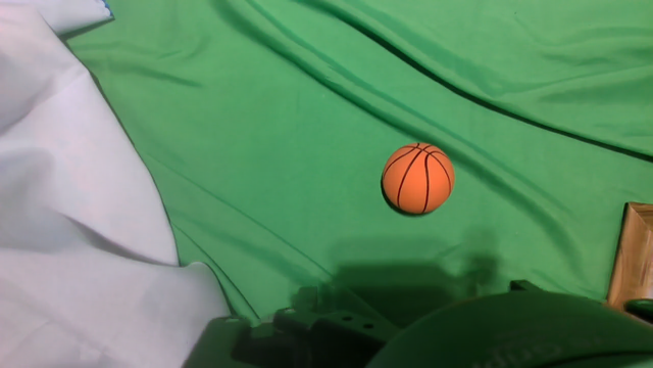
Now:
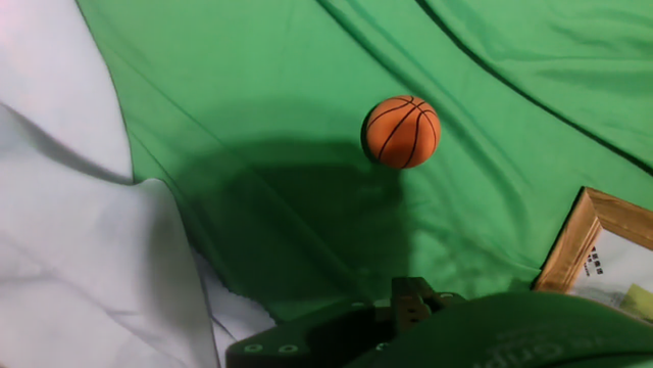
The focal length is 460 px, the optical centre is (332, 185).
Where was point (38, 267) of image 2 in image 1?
[96, 354]
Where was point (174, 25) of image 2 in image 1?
[201, 126]
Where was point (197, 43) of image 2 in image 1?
[222, 137]
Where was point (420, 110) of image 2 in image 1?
[427, 152]
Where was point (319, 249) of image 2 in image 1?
[363, 311]
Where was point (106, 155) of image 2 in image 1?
[155, 248]
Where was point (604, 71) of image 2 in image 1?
[609, 84]
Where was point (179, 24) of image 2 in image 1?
[205, 124]
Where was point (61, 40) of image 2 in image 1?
[111, 155]
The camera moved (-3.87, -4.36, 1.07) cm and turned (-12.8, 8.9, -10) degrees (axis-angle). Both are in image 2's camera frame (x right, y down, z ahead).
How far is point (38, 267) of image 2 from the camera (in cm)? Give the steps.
In image 1: (96, 354)
Lens distortion: small
Without the rotation = (96, 354) rotated by (12.8, -8.9, 10) degrees = (-8, 205)
Shift in y = 205 - 267 = -62 px
Pixels from centre = 205 - 185 = 20 px
Depth = (focal length * move down - pixels from centre * move ahead) / shift = (460 * (-4.36) - 20 * 1.07) / (-62) = (-2005.6 - 21.4) / (-62) = -2027 / (-62) = 32.7 cm
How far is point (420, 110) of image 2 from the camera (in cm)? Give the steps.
In image 1: (427, 152)
Lens distortion: small
Without the rotation = (427, 152) rotated by (12.8, -8.9, 10) degrees = (370, 59)
Shift in y = 59 - 110 = -51 px
Pixels from centre = 59 - 185 = -126 px
Depth = (focal length * move down - pixels from centre * move ahead) / shift = (460 * (-4.36) - (-126) * 1.07) / (-51) = (-2005.6 - (-134.82)) / (-51) = -1870.78 / (-51) = 36.7 cm
